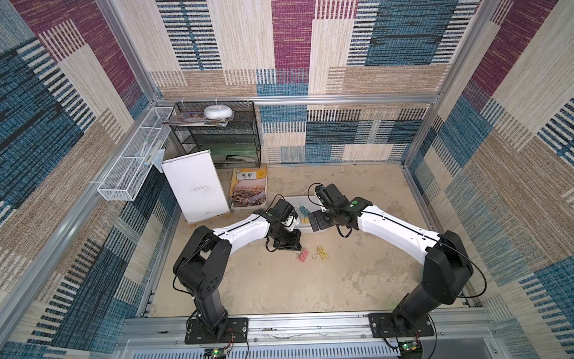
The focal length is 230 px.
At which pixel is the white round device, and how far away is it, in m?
(218, 112), 0.877 m
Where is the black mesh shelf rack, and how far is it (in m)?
(235, 145), 1.115 m
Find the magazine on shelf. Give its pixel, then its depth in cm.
(198, 118), 91.7 cm
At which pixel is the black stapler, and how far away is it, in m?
(231, 157), 1.124 m
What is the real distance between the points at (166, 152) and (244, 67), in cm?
52.9
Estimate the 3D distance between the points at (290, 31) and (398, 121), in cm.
63.4
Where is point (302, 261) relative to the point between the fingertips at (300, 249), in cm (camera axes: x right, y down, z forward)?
0.7, 4.9, 0.5
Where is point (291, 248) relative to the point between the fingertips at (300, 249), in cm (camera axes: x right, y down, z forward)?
-3.6, -2.6, -7.3
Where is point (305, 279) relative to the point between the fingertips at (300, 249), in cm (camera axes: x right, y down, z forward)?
2.1, 11.1, -1.2
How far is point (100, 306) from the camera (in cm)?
68.1
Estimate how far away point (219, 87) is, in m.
0.92
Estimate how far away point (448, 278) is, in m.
0.45
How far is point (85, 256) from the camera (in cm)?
63.0
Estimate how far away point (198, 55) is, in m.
0.82
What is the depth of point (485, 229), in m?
0.77
